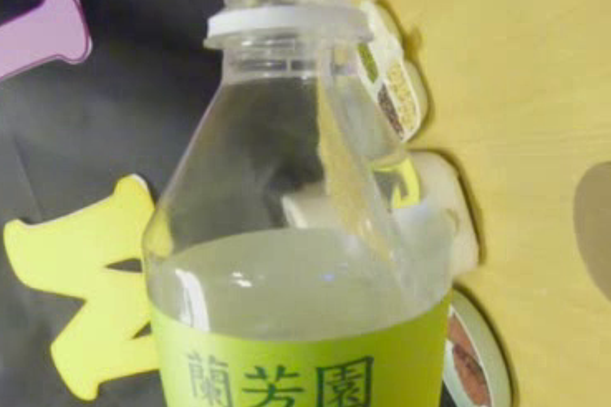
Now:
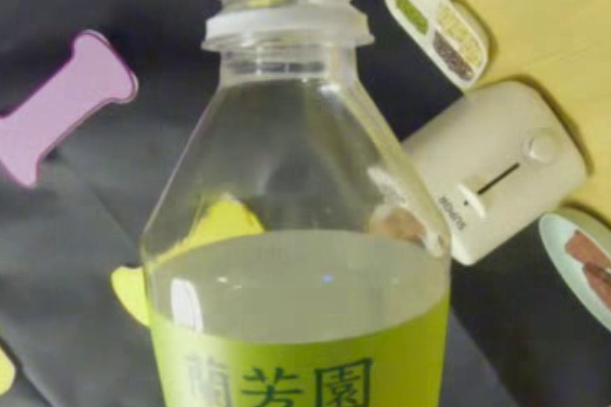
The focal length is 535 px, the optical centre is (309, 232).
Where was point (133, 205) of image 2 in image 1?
[49, 164]
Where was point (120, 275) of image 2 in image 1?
[13, 227]
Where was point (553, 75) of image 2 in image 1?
[474, 160]
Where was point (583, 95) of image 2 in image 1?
[495, 187]
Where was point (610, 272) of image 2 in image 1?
[473, 359]
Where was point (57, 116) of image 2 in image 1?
[5, 57]
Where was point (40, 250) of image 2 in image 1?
out of view
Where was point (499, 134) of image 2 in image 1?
hidden
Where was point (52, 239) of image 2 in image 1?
out of view
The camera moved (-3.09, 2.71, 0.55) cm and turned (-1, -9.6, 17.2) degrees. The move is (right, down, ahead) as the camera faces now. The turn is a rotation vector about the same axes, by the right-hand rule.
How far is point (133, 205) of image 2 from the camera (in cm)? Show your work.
In image 1: (49, 164)
Lens distortion: too large to triangulate
Depth ≈ 78.8 cm
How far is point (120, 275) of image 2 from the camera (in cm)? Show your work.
In image 1: (13, 227)
Lens distortion: too large to triangulate
Depth ≈ 82.1 cm
